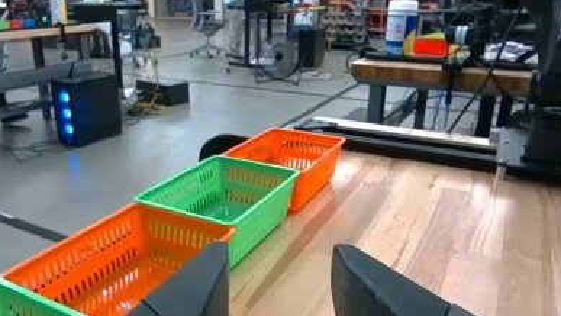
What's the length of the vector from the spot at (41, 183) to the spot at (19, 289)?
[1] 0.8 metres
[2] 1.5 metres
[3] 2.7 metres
3

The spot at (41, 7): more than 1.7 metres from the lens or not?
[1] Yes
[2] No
1

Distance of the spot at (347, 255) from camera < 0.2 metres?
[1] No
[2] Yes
2

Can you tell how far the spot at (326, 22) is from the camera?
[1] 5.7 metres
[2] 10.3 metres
1

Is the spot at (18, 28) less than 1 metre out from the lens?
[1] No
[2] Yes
1

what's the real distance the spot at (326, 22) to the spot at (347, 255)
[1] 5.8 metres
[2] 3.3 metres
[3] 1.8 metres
1

